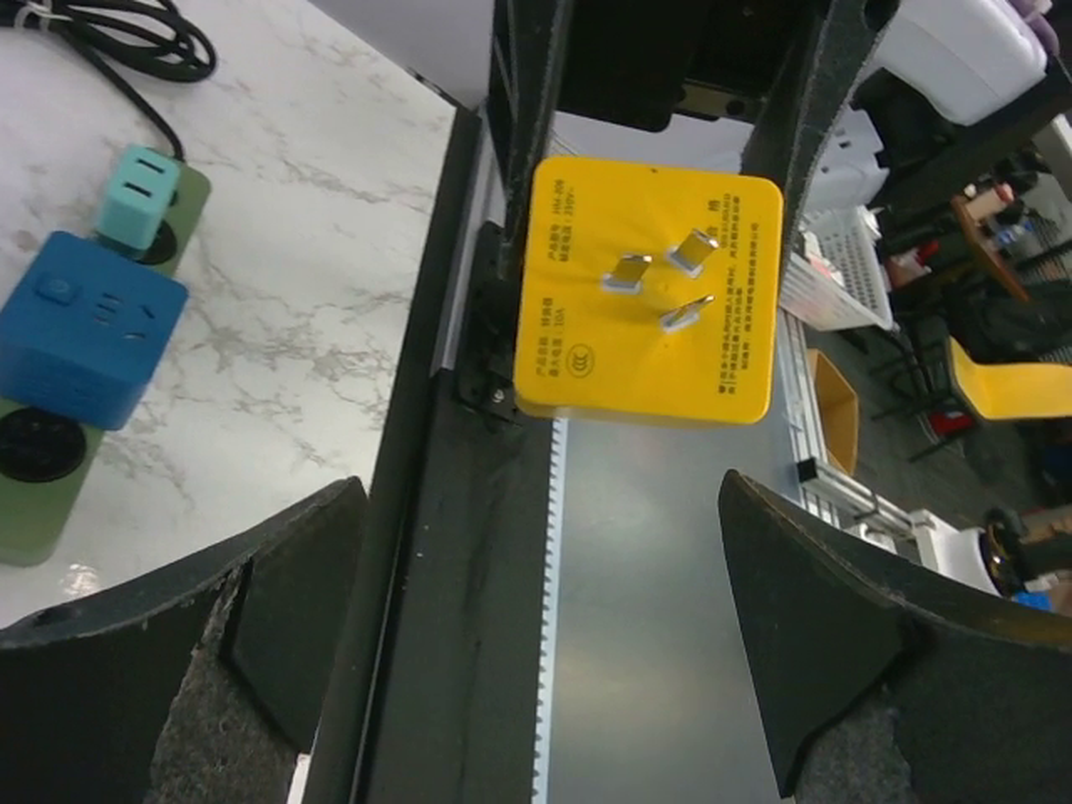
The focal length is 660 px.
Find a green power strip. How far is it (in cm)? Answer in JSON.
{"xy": [57, 448], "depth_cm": 30.5}
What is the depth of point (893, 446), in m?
3.266
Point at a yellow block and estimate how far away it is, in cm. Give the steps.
Position in the image: (597, 352)
Edge pixels: (523, 283), (777, 303)
Span in the image = √((777 − 523)² + (303 − 283)²) = 255 px
Physical span ≈ 5.9 cm
Distance from the camera = focal length × physical span ÷ span in the image = 660 × 5.9 ÷ 255 = 15.3 cm
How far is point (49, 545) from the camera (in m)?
0.292
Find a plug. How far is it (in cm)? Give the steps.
Position in the image: (87, 322)
Edge pixels: (44, 409), (119, 254)
Span in the image = √((119 − 44)² + (409 − 254)²) = 172 px
Physical span ≈ 8.0 cm
Distance from the camera = focal length × physical span ÷ span in the image = 660 × 8.0 ÷ 172 = 30.7 cm
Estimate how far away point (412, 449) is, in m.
0.479
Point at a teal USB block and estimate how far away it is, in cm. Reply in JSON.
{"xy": [139, 193], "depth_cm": 33.2}
